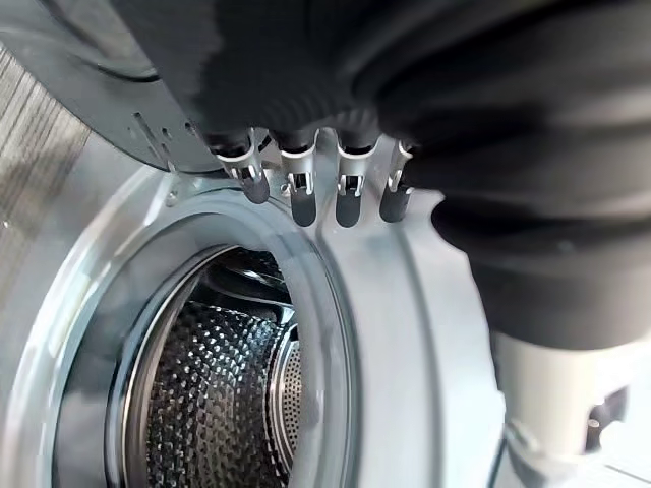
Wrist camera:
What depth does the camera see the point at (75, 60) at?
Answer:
approx. 25.8 centimeters
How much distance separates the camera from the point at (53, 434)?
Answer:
approx. 32.7 centimeters
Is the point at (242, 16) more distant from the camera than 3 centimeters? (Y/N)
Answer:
Y
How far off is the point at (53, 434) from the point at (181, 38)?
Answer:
approx. 42.8 centimeters
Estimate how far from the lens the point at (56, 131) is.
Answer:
approx. 49.4 centimeters
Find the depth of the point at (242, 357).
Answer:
approx. 66.2 centimeters
